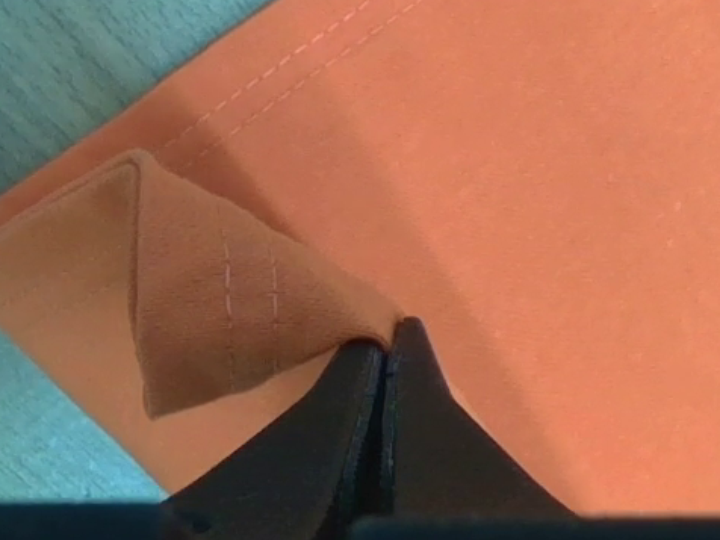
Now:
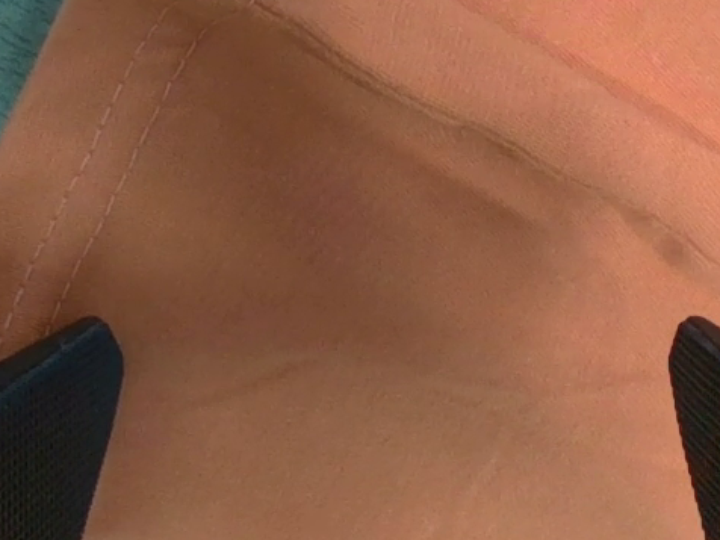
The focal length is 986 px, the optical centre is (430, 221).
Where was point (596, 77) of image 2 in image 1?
[562, 171]
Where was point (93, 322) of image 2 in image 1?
moved
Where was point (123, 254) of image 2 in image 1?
[196, 165]
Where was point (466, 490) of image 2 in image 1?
hidden
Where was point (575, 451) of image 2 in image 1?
hidden
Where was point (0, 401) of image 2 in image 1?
on the gripper
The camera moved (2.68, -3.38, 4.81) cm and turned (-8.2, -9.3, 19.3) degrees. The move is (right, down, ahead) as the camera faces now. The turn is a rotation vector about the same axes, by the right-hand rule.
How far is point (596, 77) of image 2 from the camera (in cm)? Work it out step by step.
Match in image 1: (562, 171)
Lens distortion: small
With the camera's turn undone = (562, 171) rotated by (8.2, 9.3, -19.3) degrees = (682, -46)
Parallax in y = -46 − 77 = -123 px
Pixels from centre = -46 − 221 = -267 px
Depth = (focal length × move down − pixels from centre × move ahead) ÷ parallax = (986 × (-3.38) − (-267) × 4.81) ÷ (-123) = (-3332.68 − (-1284.27)) ÷ (-123) = -2048.41 ÷ (-123) = 16.7 cm
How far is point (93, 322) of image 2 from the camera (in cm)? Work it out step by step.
Match in image 1: it moved, so can't triangulate
Depth ≈ 14.3 cm
